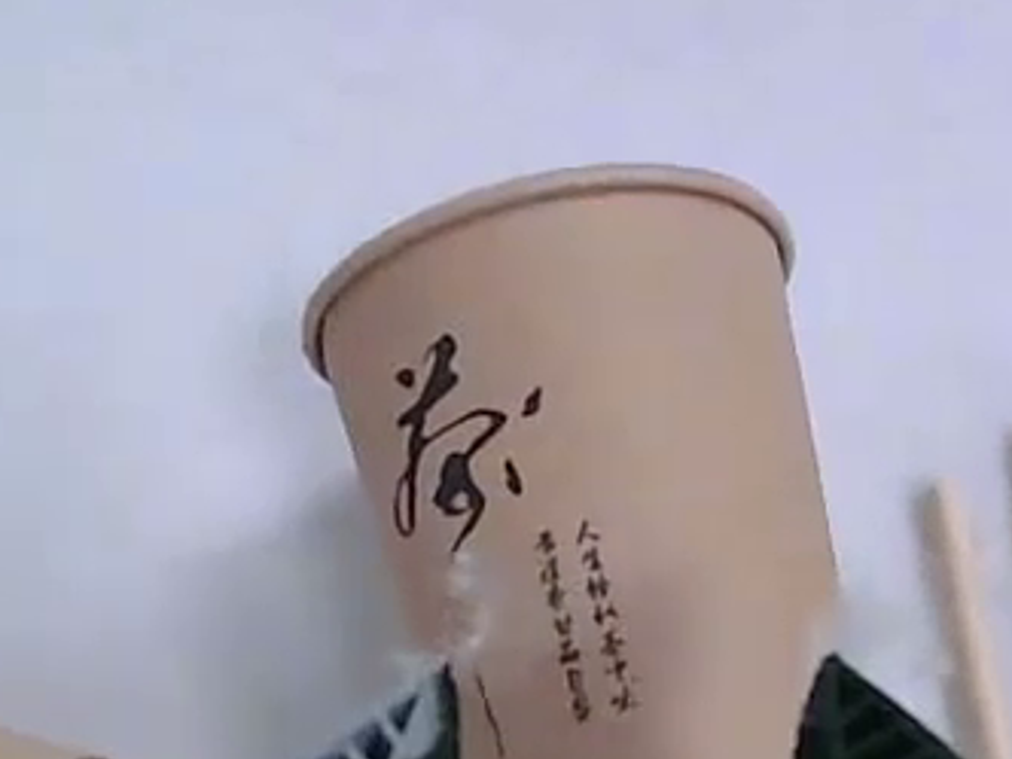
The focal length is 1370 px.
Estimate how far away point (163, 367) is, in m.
0.273
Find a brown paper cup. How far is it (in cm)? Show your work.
Position in the image: (556, 355)
Endpoints: (399, 577), (817, 479)
Size in pixels = √((817 − 399)² + (577 − 479)²) = 429 px
Real size ≈ 6.2 cm
Depth = focal length × real size ÷ size in pixels = 1370 × 6.2 ÷ 429 = 19.8 cm
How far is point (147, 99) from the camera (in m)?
0.309
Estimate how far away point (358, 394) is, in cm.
19.6
